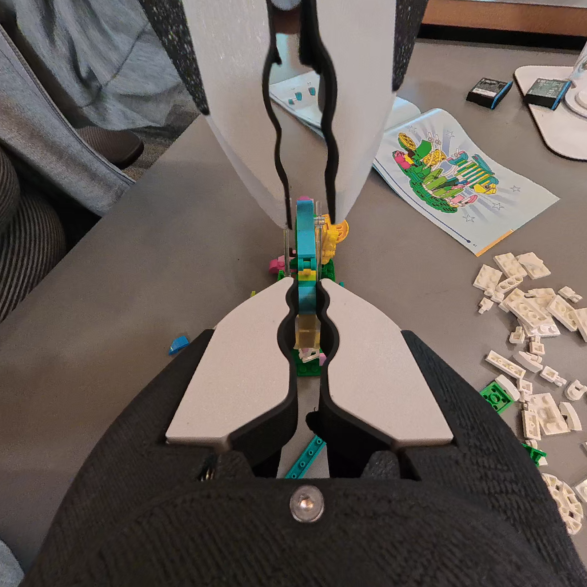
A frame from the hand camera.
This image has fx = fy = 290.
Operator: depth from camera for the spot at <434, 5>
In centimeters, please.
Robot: Around 47.0 cm.
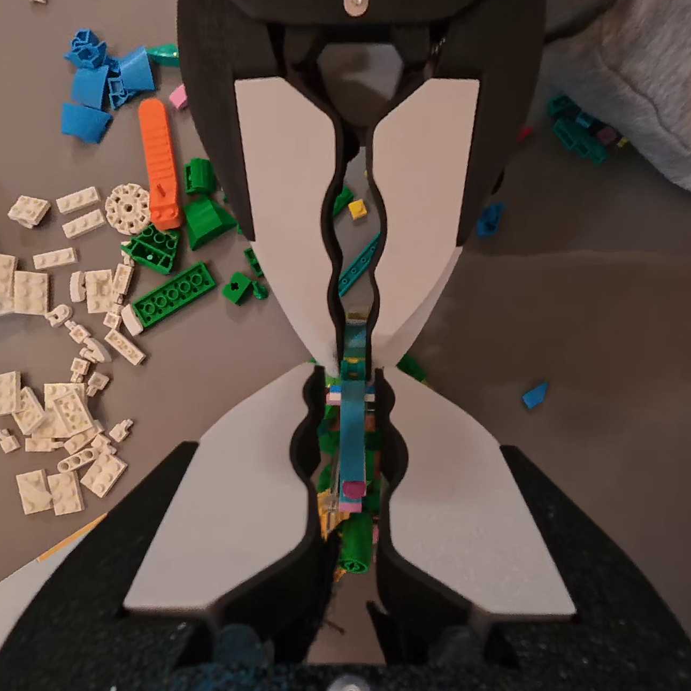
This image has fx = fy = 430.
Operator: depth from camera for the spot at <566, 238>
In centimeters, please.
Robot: Around 25.2 cm.
